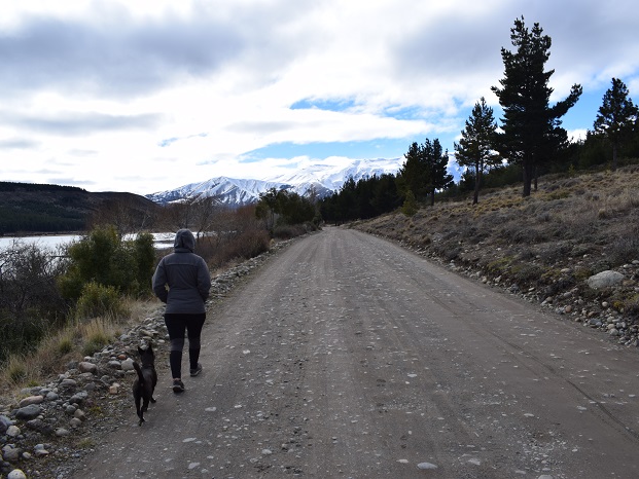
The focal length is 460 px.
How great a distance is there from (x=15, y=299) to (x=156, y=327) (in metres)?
13.9

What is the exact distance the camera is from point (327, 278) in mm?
15816

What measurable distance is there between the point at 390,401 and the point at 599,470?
6.74ft

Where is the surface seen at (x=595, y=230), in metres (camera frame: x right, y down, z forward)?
(8.01, -0.25, 13.45)

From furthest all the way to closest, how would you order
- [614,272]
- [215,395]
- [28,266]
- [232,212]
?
[232,212] > [28,266] > [614,272] > [215,395]

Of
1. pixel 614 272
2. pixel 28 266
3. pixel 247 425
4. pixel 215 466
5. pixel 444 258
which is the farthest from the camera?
pixel 28 266

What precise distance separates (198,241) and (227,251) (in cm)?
1579

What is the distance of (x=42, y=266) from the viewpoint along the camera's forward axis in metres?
25.6

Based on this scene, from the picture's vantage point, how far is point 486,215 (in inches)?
1060

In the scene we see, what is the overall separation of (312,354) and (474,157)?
150 ft

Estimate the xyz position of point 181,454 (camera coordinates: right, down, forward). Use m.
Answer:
(-1.25, 1.96, 4.12)

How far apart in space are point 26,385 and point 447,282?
424 inches

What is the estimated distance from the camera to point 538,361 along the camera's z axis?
632cm

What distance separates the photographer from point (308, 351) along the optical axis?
285 inches

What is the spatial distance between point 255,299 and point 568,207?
15305 millimetres

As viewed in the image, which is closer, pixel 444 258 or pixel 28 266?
pixel 444 258

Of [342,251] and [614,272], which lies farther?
[342,251]

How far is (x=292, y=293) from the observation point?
1309 cm

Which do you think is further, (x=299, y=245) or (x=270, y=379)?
(x=299, y=245)

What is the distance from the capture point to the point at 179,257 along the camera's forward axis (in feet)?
20.3

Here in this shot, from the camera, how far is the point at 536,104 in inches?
1389

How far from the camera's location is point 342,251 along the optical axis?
26257mm

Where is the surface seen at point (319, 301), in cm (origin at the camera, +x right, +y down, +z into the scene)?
(0, 158, 1153)
